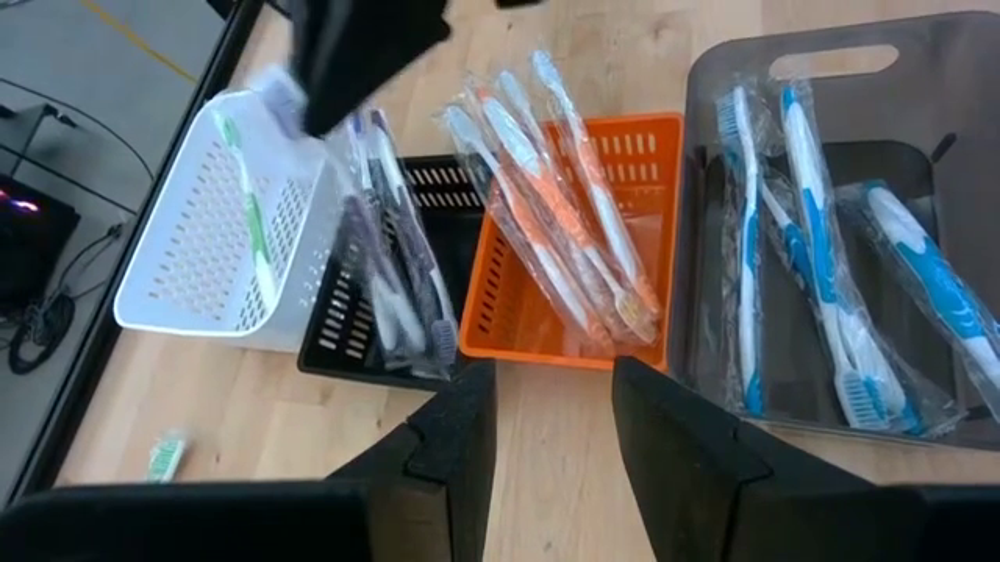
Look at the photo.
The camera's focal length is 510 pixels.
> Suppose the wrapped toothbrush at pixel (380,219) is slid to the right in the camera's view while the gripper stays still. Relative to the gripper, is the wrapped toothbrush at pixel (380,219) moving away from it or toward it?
toward it
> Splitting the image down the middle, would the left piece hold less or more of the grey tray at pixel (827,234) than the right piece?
less
